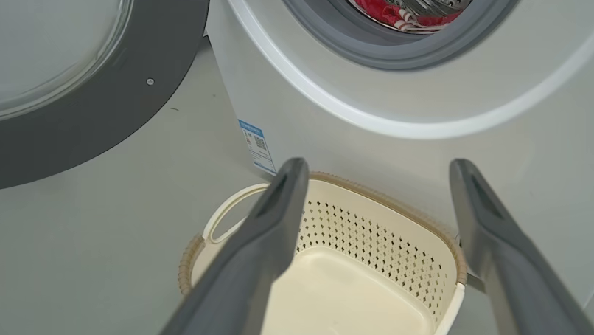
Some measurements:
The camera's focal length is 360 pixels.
camera range to the spot at pixel (x=382, y=133) (cm): 42
3D dist the spot at pixel (x=382, y=133) to the spot at pixel (x=355, y=303) (cm): 24
greater camera distance (the spot at pixel (x=355, y=303), the spot at pixel (x=517, y=164)): spot at pixel (x=355, y=303)
the spot at pixel (x=102, y=238) depth value (cm): 69
